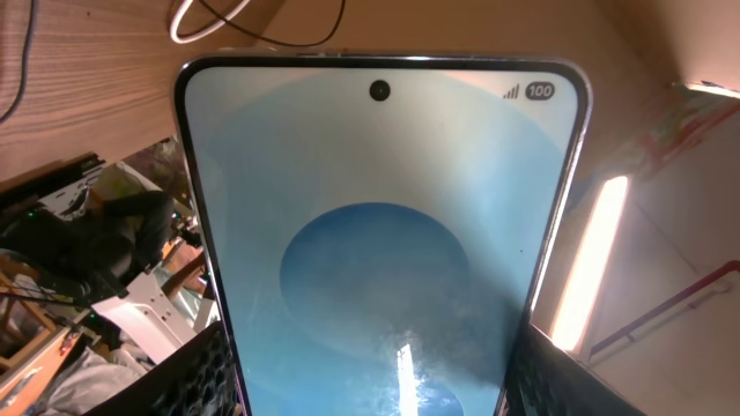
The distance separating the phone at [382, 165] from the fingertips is 1.9 in.
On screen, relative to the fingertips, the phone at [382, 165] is higher.
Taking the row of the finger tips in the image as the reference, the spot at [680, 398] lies below it.
